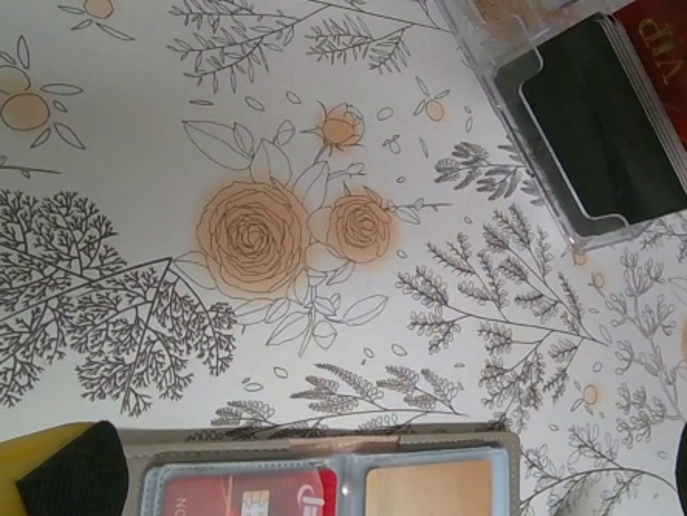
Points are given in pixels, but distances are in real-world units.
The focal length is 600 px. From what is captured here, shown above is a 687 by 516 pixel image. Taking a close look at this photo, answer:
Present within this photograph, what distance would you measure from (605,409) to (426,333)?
10.8 cm

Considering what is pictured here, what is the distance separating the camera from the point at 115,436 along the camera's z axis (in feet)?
0.319

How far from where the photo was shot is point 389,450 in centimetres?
21.5

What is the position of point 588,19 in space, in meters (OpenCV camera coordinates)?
(0.099, -0.096, 0.231)

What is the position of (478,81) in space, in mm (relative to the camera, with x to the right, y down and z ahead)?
(62, -80, 267)

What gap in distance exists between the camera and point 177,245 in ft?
0.645

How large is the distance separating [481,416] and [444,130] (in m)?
0.119

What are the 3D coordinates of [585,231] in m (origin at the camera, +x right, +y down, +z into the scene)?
(0.114, -0.012, 0.275)

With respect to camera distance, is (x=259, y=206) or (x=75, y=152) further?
(x=259, y=206)

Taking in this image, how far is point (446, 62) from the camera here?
26.0 cm

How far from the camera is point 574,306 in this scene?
0.277 metres

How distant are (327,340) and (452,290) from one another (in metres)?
0.060

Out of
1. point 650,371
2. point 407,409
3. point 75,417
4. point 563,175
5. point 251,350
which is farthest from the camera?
point 650,371

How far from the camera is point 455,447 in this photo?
22.8 cm

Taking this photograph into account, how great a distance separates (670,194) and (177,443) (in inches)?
8.33

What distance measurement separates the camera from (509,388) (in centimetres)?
25.2

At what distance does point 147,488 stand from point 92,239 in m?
0.074

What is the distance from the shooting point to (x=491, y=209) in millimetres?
261

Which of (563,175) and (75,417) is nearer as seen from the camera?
(75,417)

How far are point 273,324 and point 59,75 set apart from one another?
0.336 feet

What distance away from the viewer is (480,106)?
0.266 metres

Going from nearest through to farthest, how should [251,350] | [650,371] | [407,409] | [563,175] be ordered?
1. [251,350]
2. [407,409]
3. [563,175]
4. [650,371]

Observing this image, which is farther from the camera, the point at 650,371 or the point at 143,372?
the point at 650,371
